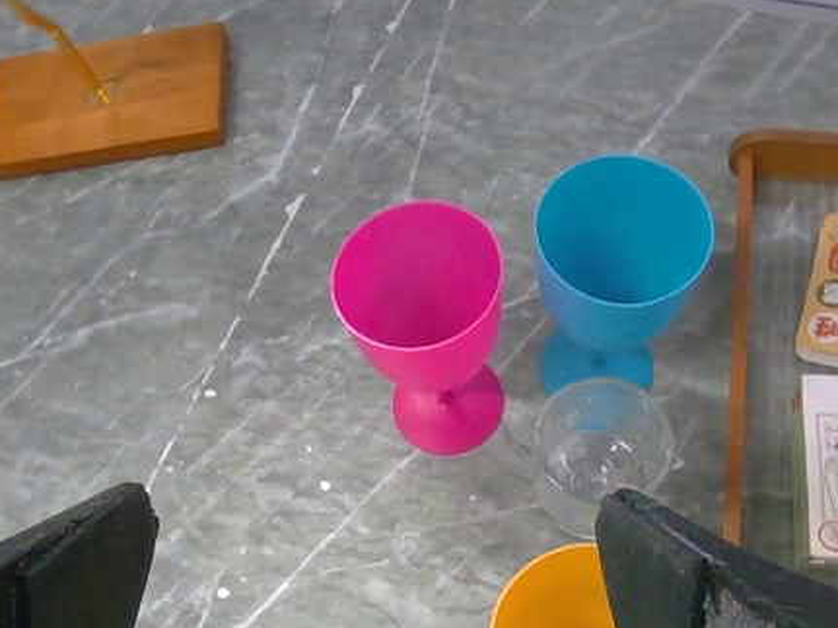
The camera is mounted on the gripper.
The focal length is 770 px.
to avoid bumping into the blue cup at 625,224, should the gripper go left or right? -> left
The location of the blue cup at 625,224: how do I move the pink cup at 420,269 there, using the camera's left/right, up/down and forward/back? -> 0.109 m to the right; 0.024 m up; 0.003 m back
